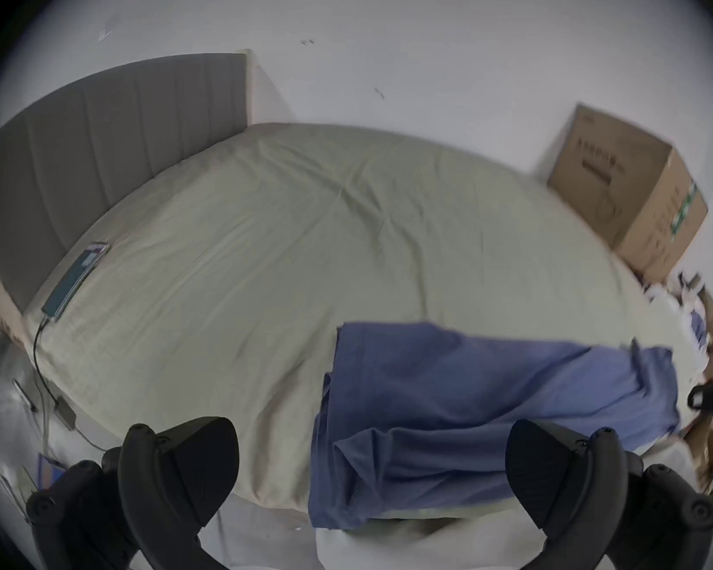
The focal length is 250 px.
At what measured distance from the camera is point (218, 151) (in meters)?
0.597

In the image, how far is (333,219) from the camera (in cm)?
36.8

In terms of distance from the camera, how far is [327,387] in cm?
19.0

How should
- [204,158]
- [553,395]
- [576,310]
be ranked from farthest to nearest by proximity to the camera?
[204,158] → [576,310] → [553,395]

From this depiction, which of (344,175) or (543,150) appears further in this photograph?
(543,150)

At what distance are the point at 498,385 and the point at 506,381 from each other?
1.1cm

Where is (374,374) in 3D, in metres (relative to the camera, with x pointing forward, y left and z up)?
(0.200, -0.015, -0.077)

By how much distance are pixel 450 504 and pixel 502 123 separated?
129.9 cm

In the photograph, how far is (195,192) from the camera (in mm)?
400

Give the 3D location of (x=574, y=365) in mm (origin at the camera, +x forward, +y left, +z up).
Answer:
(217, -275, -98)

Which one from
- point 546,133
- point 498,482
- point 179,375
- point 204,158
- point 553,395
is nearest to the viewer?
point 498,482

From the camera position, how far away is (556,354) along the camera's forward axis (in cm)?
23.0

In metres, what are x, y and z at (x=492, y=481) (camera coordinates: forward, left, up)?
(0.134, -0.108, -0.159)

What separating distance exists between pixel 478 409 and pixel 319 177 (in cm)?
48.7

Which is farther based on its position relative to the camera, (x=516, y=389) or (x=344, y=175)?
(x=344, y=175)

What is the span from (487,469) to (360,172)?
1.883ft

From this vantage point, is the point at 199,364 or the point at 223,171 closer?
the point at 199,364

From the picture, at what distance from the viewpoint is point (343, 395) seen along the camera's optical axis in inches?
7.23

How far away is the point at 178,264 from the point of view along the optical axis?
26.3 centimetres

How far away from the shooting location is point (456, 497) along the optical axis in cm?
12.9

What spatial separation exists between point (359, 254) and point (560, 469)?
11.73 inches

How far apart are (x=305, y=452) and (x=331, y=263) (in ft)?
0.689

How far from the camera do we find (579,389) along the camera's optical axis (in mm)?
198
